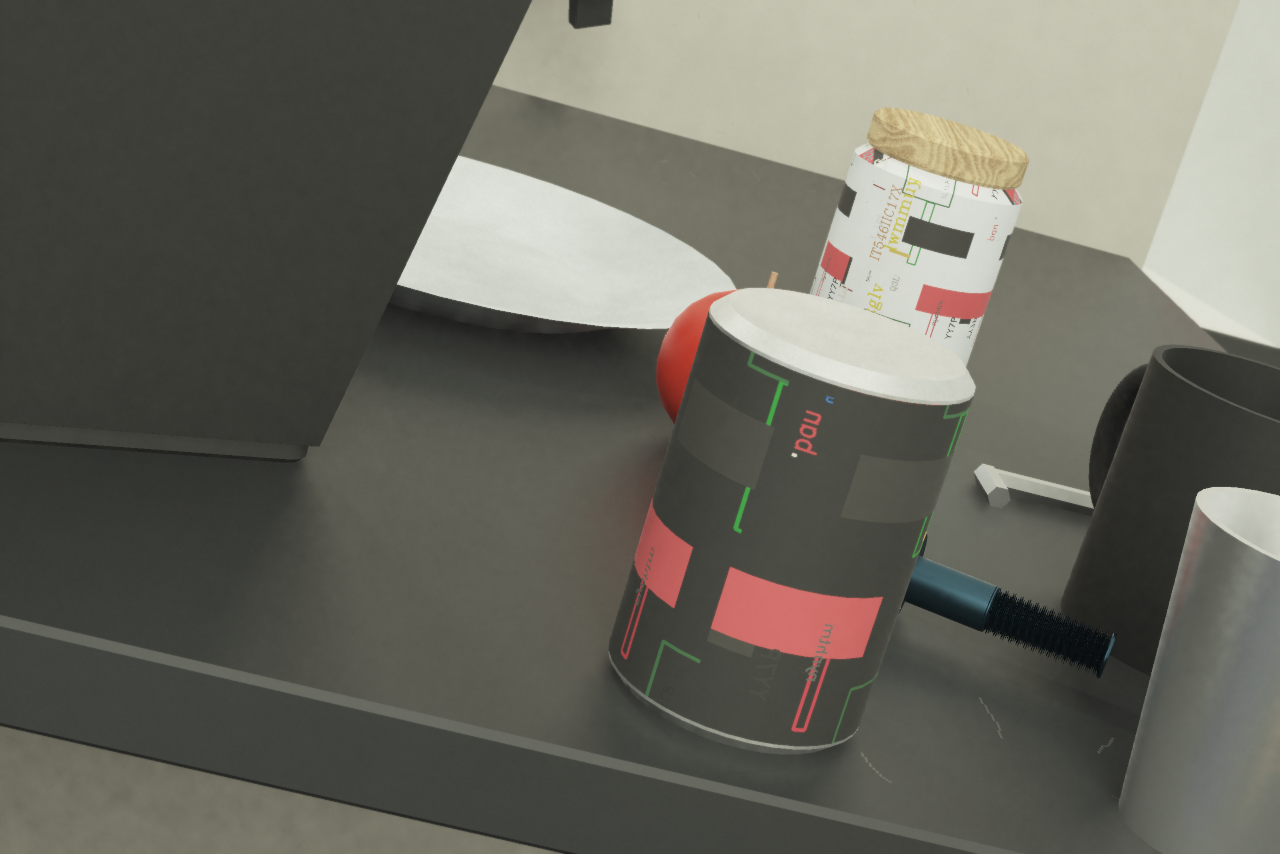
**Question:** Pixel (887, 408) or the jar at (923, 225), farther from camera?
**Answer:** the jar at (923, 225)

**Question:** The bolt at (1004, 615) or the can at (787, 520), farther from camera?
**Answer:** the bolt

**Question:** Pixel (632, 701) or the hex key at (1029, 490), farther from camera?
**Answer:** the hex key at (1029, 490)

**Question:** Pixel (762, 16) or pixel (1011, 407), farther from camera?
**Answer:** pixel (762, 16)

**Question:** What's the z-distance of pixel (823, 233) from the camera?
**Answer:** approximately 124.9 cm

